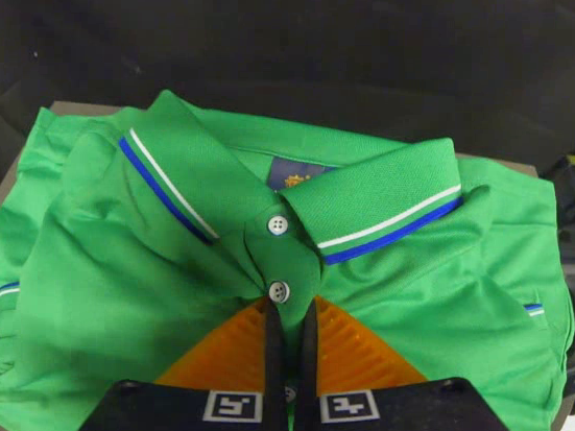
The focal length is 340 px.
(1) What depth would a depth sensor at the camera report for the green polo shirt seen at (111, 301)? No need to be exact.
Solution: About 150 millimeters.
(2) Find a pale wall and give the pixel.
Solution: There isn't a pale wall in this view.
